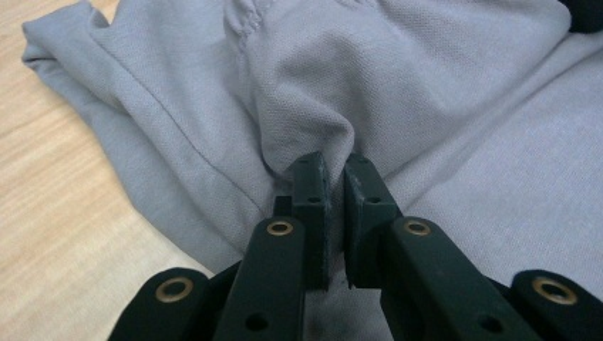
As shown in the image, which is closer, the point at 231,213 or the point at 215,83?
the point at 231,213

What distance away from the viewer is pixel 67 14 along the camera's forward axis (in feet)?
0.412

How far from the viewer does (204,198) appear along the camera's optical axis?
0.094 metres

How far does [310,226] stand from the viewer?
7.5cm

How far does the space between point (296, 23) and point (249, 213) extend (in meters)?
0.060

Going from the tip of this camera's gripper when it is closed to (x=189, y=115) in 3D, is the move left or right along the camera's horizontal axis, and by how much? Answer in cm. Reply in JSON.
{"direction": "left", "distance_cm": 4.7}

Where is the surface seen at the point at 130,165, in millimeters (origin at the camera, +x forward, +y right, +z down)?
(105, -58, -2)

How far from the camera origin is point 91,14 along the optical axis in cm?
12.6

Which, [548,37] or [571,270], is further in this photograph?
[548,37]

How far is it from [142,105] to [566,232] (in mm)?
139

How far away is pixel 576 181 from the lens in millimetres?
98

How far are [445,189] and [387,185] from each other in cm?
1.9

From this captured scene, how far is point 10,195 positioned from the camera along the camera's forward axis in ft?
0.404

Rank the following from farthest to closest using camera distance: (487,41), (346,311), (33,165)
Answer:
(33,165), (487,41), (346,311)

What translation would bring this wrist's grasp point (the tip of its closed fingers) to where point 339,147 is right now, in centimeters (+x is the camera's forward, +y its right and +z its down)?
(-1.9, 0.2, -1.5)

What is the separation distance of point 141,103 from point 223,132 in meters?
0.031

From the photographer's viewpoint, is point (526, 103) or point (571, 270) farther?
point (526, 103)

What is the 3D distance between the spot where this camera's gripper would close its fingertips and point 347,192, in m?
0.028

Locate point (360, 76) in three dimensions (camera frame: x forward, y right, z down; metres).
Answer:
(0.090, 0.017, -0.028)

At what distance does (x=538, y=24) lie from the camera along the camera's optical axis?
11.0cm

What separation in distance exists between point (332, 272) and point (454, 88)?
2.78 inches

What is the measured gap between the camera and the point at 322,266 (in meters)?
0.078

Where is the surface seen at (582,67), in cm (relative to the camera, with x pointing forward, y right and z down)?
(11.9, 10.9, -4.0)

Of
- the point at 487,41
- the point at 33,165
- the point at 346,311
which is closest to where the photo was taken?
the point at 346,311

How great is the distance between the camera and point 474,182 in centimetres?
9.9

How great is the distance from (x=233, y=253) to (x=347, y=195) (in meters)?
0.038

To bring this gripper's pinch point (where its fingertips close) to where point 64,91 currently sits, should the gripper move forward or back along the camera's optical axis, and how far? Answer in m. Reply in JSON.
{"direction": "forward", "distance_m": 0.018}
